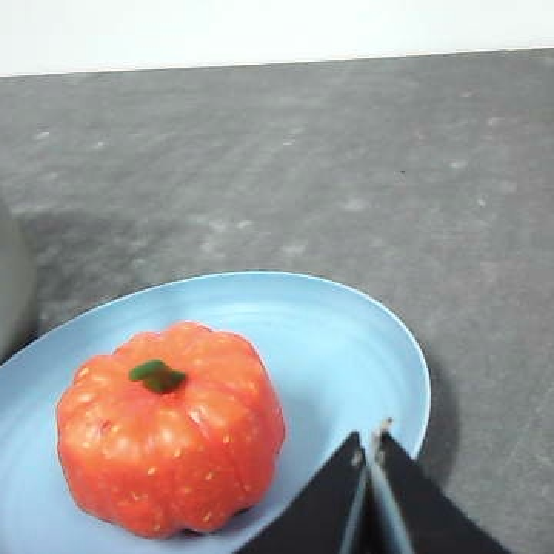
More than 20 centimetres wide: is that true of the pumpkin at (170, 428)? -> no
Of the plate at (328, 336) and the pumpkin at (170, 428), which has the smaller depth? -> the pumpkin
